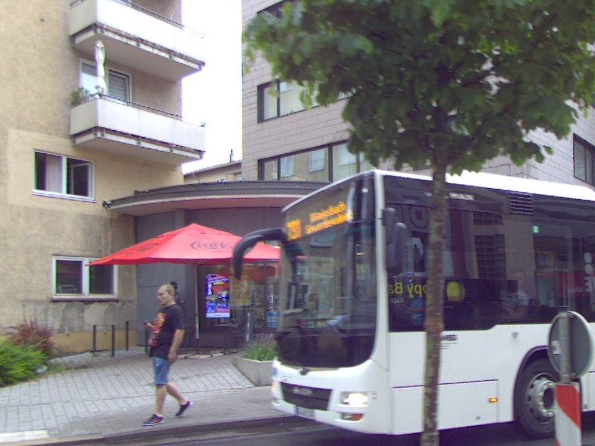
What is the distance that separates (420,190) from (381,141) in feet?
1.16

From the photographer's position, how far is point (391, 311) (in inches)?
245

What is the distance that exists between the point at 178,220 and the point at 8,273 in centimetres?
449

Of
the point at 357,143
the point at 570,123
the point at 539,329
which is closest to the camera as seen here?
the point at 570,123

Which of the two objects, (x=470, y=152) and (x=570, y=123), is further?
(x=470, y=152)

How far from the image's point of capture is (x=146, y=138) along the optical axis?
60.2 ft

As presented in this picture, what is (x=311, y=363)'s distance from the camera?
7.52m

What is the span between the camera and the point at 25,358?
42.9 feet

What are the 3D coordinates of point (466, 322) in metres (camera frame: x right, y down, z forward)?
(1.93, 1.08, 6.72)

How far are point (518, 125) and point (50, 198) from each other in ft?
52.3

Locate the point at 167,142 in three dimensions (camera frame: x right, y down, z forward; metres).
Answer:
(-4.01, -2.37, 20.02)

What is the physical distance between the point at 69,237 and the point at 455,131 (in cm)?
1577

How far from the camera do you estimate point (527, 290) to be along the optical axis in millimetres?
7552

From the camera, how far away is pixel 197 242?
44.3 feet

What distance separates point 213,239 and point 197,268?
15.3 feet

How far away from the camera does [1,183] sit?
1672cm

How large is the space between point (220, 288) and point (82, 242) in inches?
161

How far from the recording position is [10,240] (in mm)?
16690

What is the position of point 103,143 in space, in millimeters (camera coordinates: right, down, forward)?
(-5472, -2120, 18293)

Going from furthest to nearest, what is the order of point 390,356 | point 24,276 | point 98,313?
point 98,313, point 24,276, point 390,356

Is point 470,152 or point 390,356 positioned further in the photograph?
point 390,356

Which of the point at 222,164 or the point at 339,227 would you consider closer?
the point at 339,227

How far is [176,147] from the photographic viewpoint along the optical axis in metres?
19.1
